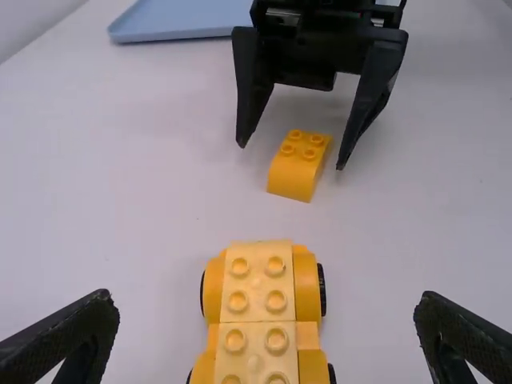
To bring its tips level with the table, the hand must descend 3.0 in.
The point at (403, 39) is 3.3 in above the table.
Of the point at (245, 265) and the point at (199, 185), the point at (245, 265) is higher.
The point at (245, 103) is 2.0 in above the table.
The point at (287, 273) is 1.6 in above the table.
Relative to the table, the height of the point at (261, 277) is 1.6 in.
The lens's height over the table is 6.7 in.
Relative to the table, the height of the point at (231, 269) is 1.7 in.
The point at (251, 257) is 1.6 in above the table.
